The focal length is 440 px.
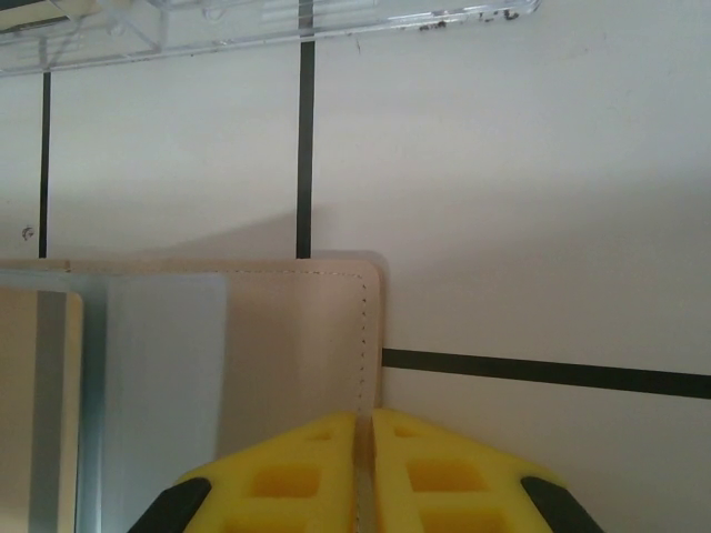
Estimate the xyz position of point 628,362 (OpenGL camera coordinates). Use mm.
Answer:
(49, -16, -78)

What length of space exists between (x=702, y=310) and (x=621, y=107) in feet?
0.126

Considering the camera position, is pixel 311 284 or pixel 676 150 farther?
pixel 311 284

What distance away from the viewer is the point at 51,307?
11.9 cm

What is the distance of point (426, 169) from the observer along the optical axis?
93mm

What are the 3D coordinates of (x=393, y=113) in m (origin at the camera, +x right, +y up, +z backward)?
(0.008, 0.035, -0.096)

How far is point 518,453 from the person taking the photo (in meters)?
0.085

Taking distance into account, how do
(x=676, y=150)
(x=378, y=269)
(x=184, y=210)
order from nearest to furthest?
1. (x=676, y=150)
2. (x=378, y=269)
3. (x=184, y=210)

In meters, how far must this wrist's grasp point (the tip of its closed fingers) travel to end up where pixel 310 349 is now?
0.022

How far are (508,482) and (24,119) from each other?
18.1cm

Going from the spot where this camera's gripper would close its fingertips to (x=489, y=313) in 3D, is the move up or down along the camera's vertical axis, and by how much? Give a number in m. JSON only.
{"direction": "up", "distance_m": 0.026}

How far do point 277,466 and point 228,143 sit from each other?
0.081 m

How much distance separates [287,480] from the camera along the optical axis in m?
0.072

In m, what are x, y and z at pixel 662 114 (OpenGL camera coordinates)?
(0.054, 0.027, -0.076)

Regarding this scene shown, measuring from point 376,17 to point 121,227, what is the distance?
91 millimetres

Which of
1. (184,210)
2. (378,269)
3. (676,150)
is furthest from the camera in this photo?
(184,210)

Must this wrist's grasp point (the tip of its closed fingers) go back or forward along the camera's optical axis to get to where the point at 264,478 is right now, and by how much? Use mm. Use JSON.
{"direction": "back", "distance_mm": 22}

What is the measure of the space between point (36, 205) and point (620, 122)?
16.9 centimetres

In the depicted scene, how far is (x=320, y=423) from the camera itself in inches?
3.23

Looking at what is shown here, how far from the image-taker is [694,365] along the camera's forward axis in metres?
0.074

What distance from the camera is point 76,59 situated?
13.7 cm

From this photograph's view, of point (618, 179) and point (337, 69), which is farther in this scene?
point (337, 69)

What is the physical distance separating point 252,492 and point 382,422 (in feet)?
0.088

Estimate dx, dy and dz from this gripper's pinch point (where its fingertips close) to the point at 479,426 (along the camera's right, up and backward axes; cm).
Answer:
(2.3, 0.3, 0.5)

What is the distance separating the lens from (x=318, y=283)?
101mm

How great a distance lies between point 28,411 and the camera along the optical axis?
12.2cm

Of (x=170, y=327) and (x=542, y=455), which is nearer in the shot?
(x=542, y=455)
